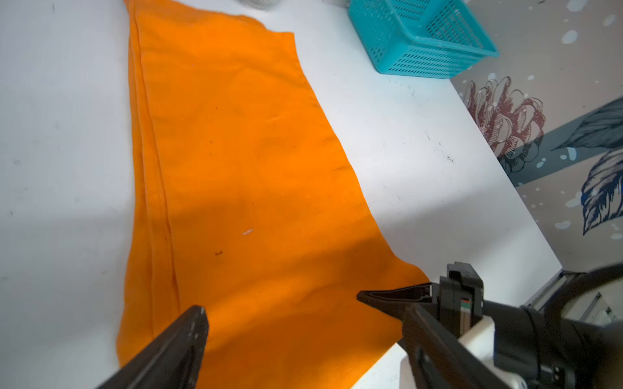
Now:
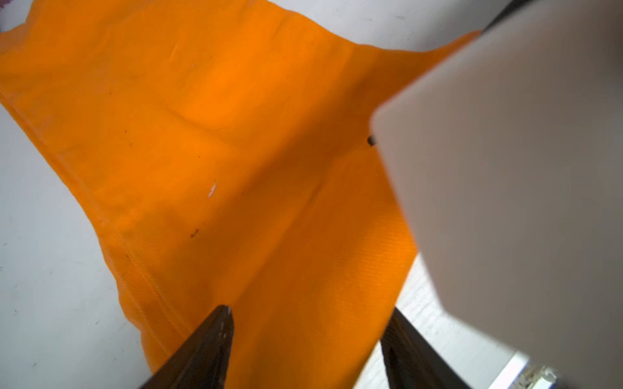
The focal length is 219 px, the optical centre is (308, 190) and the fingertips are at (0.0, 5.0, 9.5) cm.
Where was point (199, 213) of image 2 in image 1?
[229, 241]
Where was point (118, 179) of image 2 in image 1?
[187, 172]
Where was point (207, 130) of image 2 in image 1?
[266, 189]
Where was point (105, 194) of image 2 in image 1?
[173, 177]
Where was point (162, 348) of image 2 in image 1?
[153, 329]
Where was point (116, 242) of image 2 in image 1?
[161, 220]
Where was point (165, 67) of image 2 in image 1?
[263, 121]
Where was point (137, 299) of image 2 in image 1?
[156, 277]
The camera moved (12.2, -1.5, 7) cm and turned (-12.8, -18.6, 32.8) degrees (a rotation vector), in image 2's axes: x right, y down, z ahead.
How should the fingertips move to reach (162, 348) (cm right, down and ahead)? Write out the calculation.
Match in image 1: (153, 329)
Lens distortion: small
Corrected for the turn = (153, 329) rotated by (12.8, 18.6, -32.8) degrees = (314, 290)
Parallax in x = 314 - 162 = 152 px
Pixels from centre = 314 - 308 = 6 px
Depth = (focal length * move right - pixels from centre * move ahead) / parallax = (219 * 12.2 - 6 * 7) / 152 = (2671.8 - 42) / 152 = 2629.8 / 152 = 17.3 cm
Right of the camera: about -11.5 cm
Down from the camera: about 11.8 cm
From the fingertips = (right, down, depth) - fingertips = (-11.5, 11.8, 17.3) - (0.0, 5.0, 9.5) = (-11.5, 6.8, 7.8) cm
Between the fingers? no
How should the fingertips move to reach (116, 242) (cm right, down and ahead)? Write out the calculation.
Match in image 1: (161, 220)
Lens distortion: small
Corrected for the turn = (161, 220) rotated by (12.8, 18.6, -32.8) degrees = (268, 217)
Parallax in x = 268 - 116 = 152 px
Pixels from centre = 268 - 308 = -40 px
Depth = (focal length * move right - pixels from centre * move ahead) / parallax = (219 * 12.2 - (-40) * 7) / 152 = (2671.8 - (-280)) / 152 = 2951.8 / 152 = 19.4 cm
Right of the camera: about -17.0 cm
Down from the camera: about 4.4 cm
From the fingertips = (right, down, depth) - fingertips = (-17.0, 4.4, 19.4) - (0.0, 5.0, 9.5) = (-17.0, -0.6, 9.9) cm
Between the fingers? no
